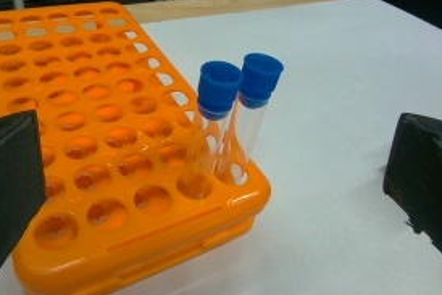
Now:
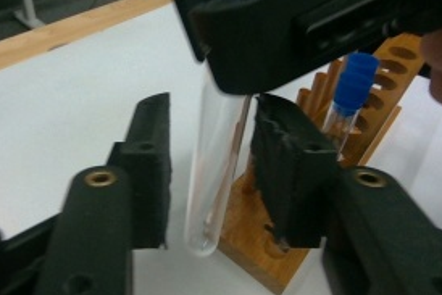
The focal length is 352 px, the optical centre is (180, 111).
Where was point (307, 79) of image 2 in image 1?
out of view
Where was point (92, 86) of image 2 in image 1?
[279, 46]
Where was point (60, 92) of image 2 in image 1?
[252, 44]
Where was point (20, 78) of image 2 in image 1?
[218, 25]
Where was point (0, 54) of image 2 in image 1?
[193, 8]
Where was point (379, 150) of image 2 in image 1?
out of view
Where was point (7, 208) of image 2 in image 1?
hidden
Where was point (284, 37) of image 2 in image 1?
moved
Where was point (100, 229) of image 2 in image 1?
on the gripper
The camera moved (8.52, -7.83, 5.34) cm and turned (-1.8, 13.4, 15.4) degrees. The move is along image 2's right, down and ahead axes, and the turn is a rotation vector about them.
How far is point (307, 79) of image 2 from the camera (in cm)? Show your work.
In image 1: out of view, so can't triangulate
Depth ≈ 40.4 cm
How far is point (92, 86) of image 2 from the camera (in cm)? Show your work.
In image 1: (279, 46)
Lens distortion: small
With the camera's turn undone = (279, 46) rotated by (1.8, -13.4, -15.4) degrees = (174, 24)
Shift in x = 174 − 92 = 82 px
Pixels from centre = 174 − 180 = -6 px
Depth = (focal length × move right − pixels from centre × move ahead) ÷ shift = (352 × 8.52 − (-6) × 5.34) ÷ 82 = (2999.04 − (-32.04)) ÷ 82 = 3031.08 ÷ 82 = 37.0 cm
